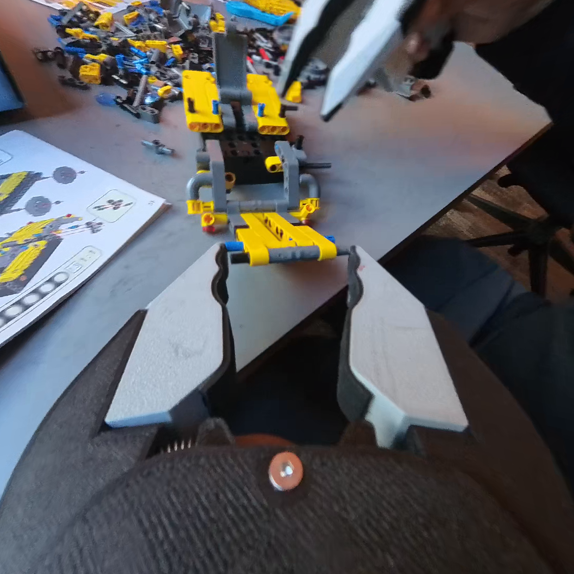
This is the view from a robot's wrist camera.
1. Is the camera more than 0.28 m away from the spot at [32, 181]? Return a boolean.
False
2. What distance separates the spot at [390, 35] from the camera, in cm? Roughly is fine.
I'd estimate 16 cm.
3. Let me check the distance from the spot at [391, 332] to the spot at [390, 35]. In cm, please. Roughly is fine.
I'd say 19 cm.
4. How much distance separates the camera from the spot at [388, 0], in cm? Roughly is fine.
Roughly 16 cm.
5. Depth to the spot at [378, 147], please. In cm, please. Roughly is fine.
Estimated at 27 cm.
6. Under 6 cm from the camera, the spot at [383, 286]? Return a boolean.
False
